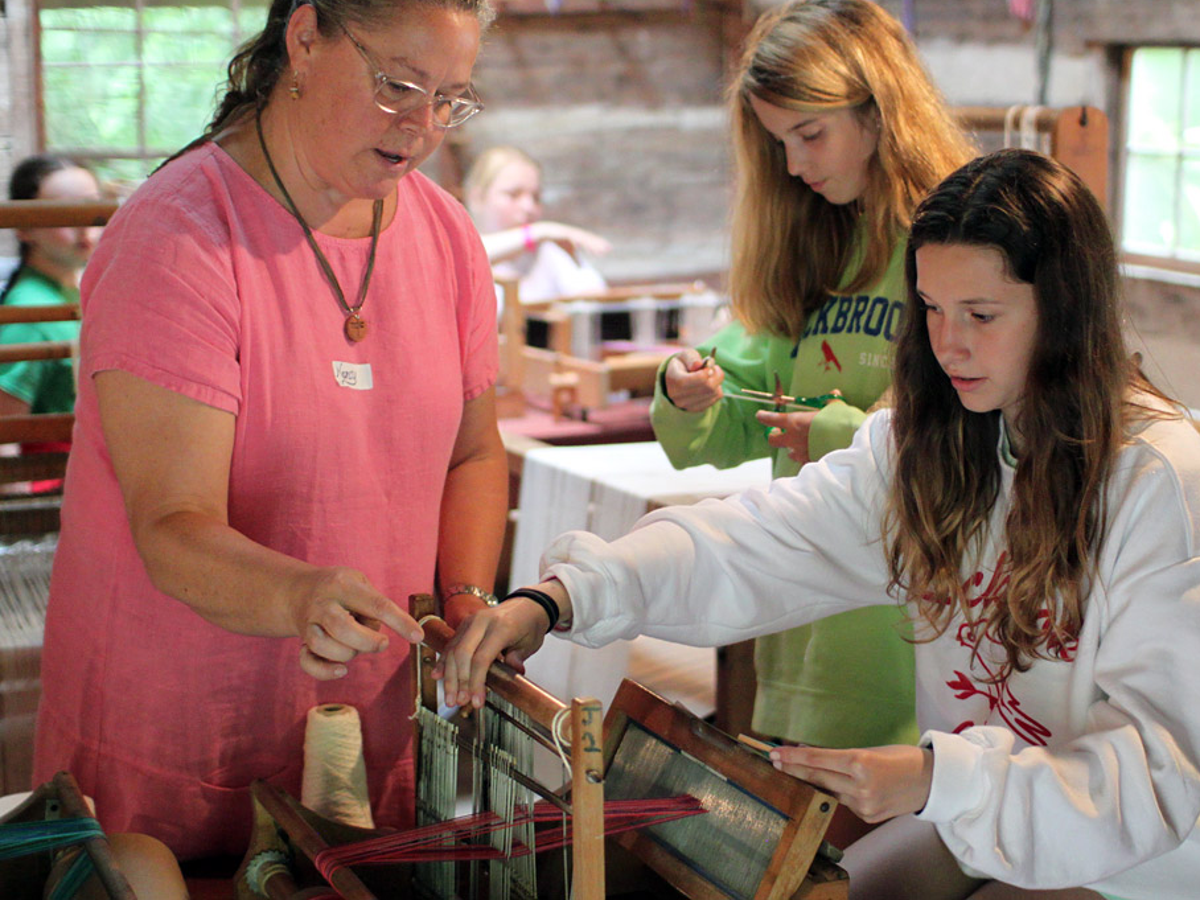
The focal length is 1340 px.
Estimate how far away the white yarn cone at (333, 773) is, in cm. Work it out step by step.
Edge pixels: (324, 704), (339, 823)
Physical size ≈ 12.5 cm
Apparent size = √((339 − 324)² + (823 − 704)²) = 120 px
Depth = focal length × physical size / apparent size = 1340 × 12.5 / 120 = 139.6 cm
